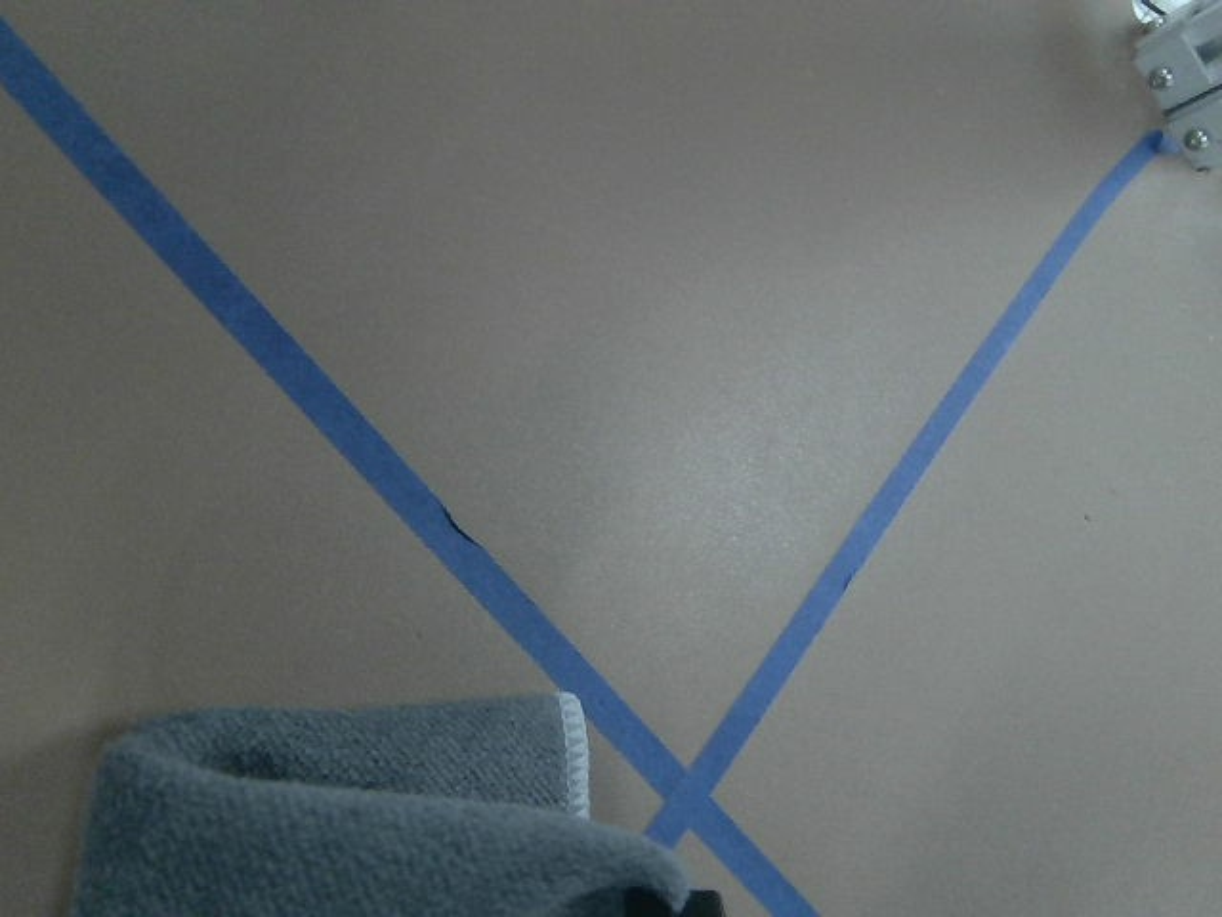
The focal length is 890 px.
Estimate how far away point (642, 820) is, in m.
0.23
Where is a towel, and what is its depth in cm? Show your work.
Position in the image: (447, 807)
Edges: (92, 806), (587, 806)
Apparent span = 587 − 92 = 495 px
Real span ≈ 10.5 cm
Depth = focal length × real span ÷ apparent span = 890 × 10.5 ÷ 495 = 18.9 cm
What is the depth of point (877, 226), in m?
0.31
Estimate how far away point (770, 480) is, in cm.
26.9
